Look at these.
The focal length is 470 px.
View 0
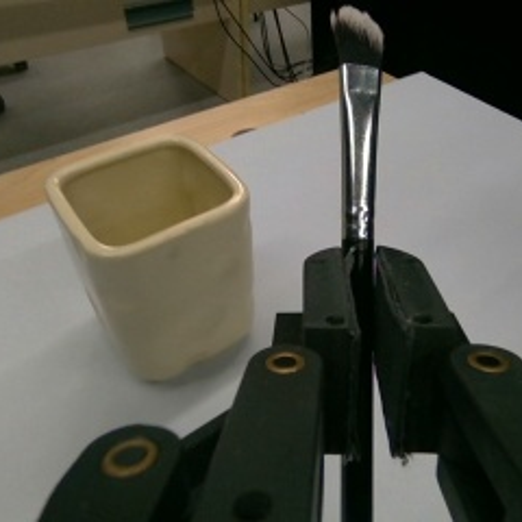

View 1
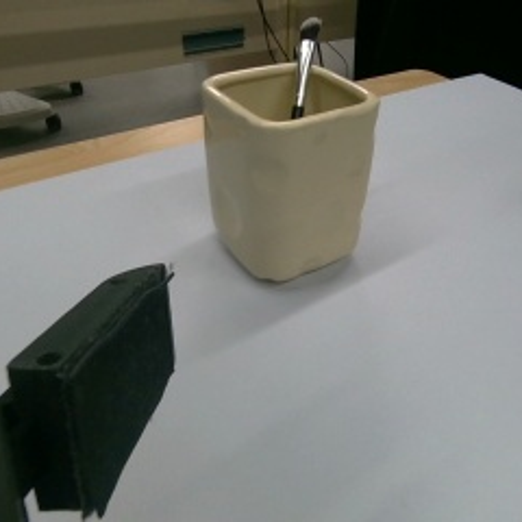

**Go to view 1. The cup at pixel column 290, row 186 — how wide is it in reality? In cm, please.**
I'd say 9.6 centimetres.

